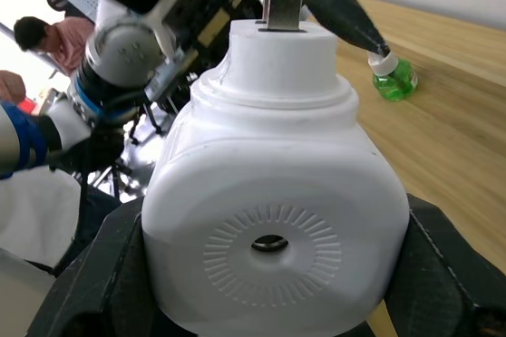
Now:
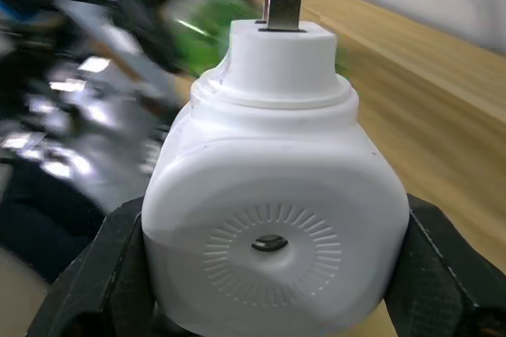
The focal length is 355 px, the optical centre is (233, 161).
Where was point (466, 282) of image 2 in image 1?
on the gripper
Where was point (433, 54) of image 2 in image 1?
out of view
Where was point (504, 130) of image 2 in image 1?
out of view
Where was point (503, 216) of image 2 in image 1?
out of view
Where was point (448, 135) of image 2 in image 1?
out of view
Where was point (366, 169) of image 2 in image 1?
on the gripper
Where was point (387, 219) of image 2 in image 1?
on the gripper
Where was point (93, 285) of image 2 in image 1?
on the gripper
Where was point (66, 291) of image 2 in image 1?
on the gripper
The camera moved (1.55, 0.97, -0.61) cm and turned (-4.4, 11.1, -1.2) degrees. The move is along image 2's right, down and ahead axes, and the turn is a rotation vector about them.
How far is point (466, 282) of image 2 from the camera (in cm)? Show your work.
In image 1: it moves with the camera, so can't triangulate
Depth by eye ≈ 6.0 cm
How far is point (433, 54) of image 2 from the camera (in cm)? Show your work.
In image 1: out of view, so can't triangulate
Depth by eye ≈ 36.3 cm
